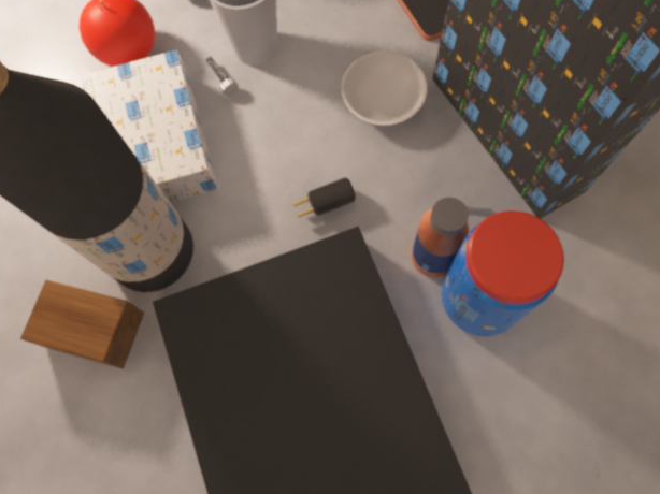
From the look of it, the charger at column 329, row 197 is 600 mm from the camera.
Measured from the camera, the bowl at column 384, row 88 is 662 mm away.
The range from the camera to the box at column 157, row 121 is 609 mm.
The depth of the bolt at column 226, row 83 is 654 mm.
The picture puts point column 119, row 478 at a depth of 545 mm.
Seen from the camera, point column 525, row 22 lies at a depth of 466 mm.
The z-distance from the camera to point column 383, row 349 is 539 mm.
